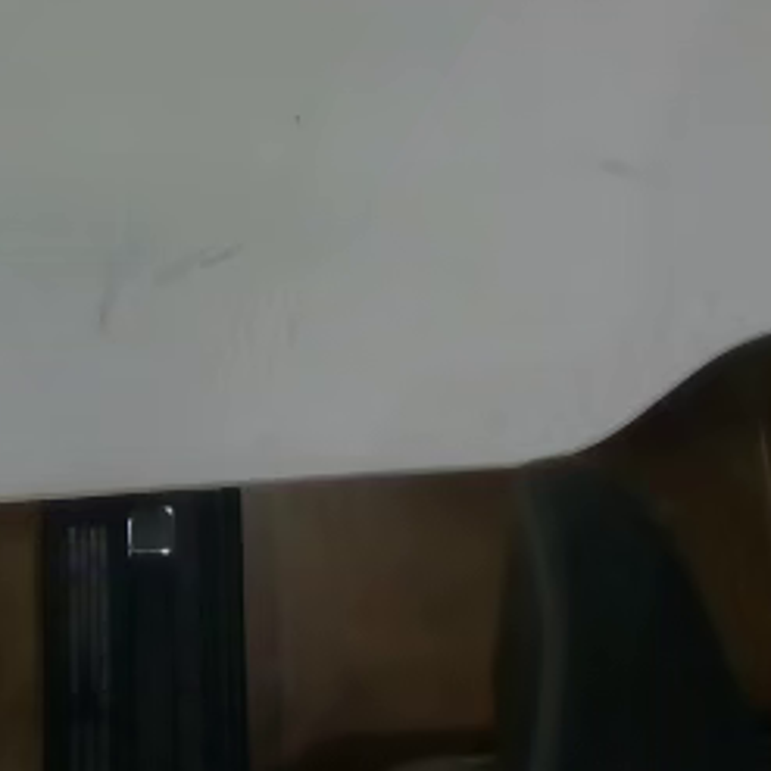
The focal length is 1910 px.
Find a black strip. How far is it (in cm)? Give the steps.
Location: (148, 691)
Opposite edges: (45, 692), (244, 688)
Apparent size = sqrt((244 - 45)**2 + (692 - 688)**2) = 199 px
Actual size ~ 11.6 cm
Distance from the camera = focal length * actual size / apparent size = 1910 * 11.6 / 199 = 111.3 cm
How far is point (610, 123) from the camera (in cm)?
41.1
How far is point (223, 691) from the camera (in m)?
1.104
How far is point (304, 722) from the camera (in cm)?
113.0
